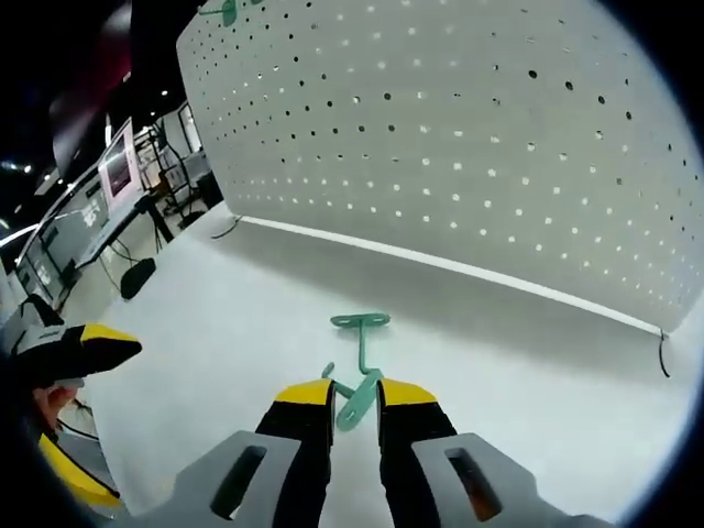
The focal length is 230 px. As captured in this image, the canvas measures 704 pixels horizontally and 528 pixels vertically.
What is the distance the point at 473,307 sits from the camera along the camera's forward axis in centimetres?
17.5

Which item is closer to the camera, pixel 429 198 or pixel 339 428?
pixel 339 428

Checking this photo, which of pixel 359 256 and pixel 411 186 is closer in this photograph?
pixel 411 186

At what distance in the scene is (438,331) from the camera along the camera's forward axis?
0.166 metres

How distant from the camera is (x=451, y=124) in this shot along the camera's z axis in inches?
4.90

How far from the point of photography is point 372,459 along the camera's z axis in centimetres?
10.8

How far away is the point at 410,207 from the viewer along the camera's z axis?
0.626 feet

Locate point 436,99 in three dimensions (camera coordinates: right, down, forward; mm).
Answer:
(54, -115, 117)

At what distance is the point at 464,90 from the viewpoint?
0.102m

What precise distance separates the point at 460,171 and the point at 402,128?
2.08 inches

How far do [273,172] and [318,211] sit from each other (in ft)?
0.248

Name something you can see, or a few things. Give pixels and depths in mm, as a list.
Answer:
- white pegboard mounting plate [496,143]: 116 mm

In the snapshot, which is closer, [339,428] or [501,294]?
[339,428]

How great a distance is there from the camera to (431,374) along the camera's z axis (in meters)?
0.143

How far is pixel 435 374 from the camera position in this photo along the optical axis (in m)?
0.143

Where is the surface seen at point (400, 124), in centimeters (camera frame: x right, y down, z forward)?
(3.3, -10.8, 14.3)

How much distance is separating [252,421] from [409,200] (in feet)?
0.707

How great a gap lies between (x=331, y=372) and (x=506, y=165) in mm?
192
